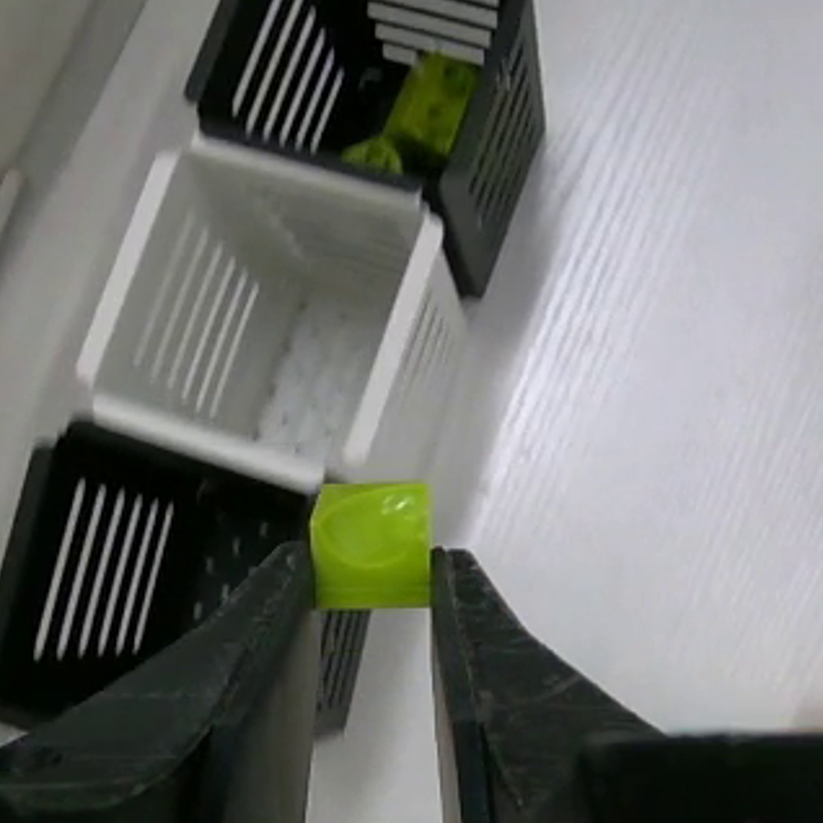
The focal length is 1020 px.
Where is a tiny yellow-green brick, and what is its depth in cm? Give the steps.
Pixel: (371, 531)
Opposite edges: (371, 485), (371, 606)
Span in pixels = 606 - 485 = 121 px
True span ~ 1.7 cm
Distance from the camera = focal length * true span / span in pixels = 1020 * 1.7 / 121 = 14.3 cm
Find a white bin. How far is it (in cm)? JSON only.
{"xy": [280, 327], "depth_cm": 37.7}
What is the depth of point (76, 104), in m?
0.428
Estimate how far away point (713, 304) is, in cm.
35.8
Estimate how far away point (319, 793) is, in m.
0.355
